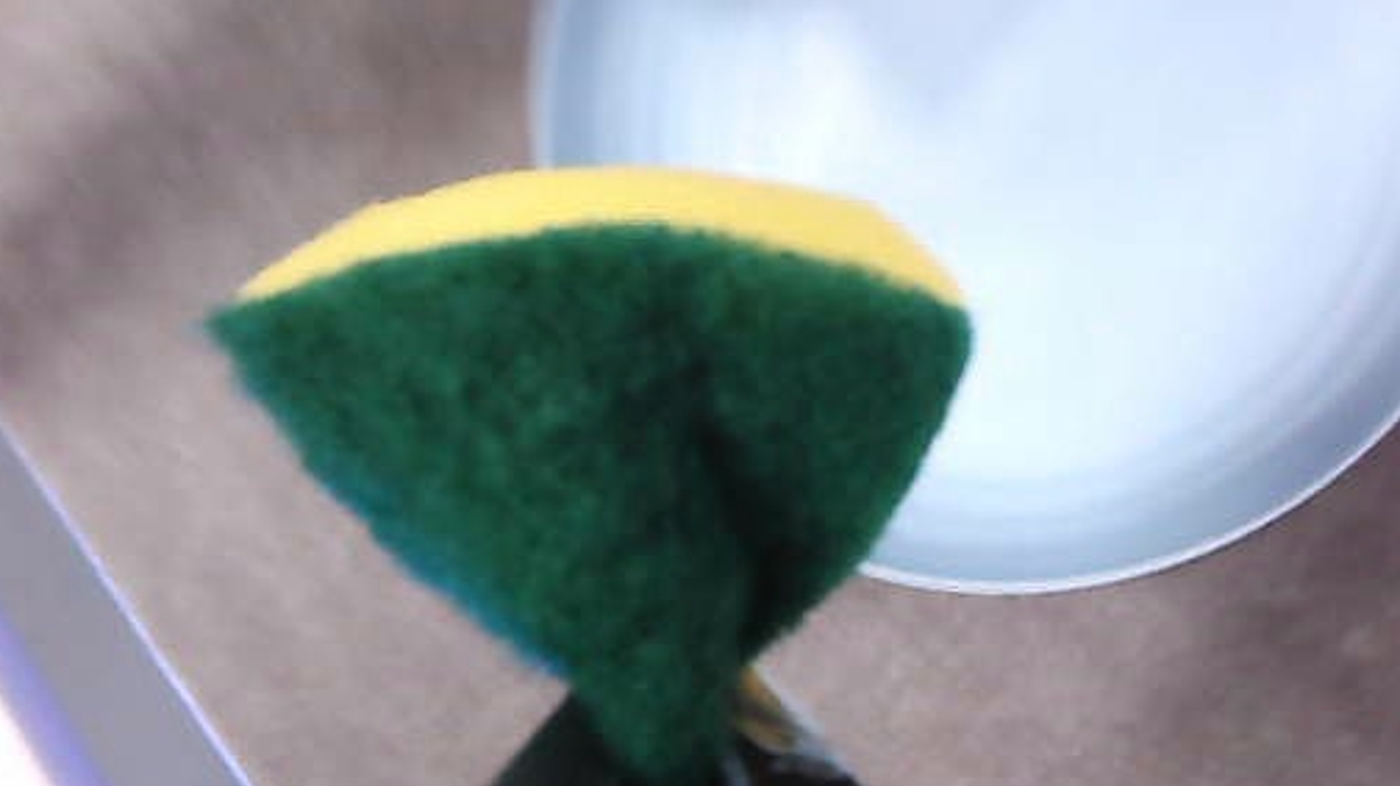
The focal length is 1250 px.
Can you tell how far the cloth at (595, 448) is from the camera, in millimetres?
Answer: 92 mm
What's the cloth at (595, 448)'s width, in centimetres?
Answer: 5 cm
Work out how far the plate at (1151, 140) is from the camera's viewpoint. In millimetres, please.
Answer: 293 mm
